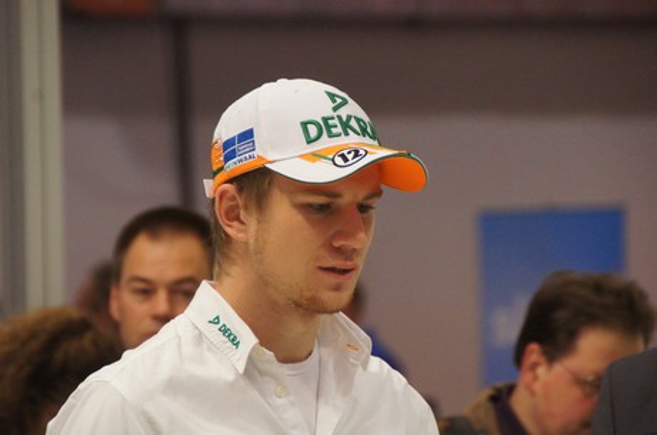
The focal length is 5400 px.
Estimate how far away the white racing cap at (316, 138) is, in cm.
610.0
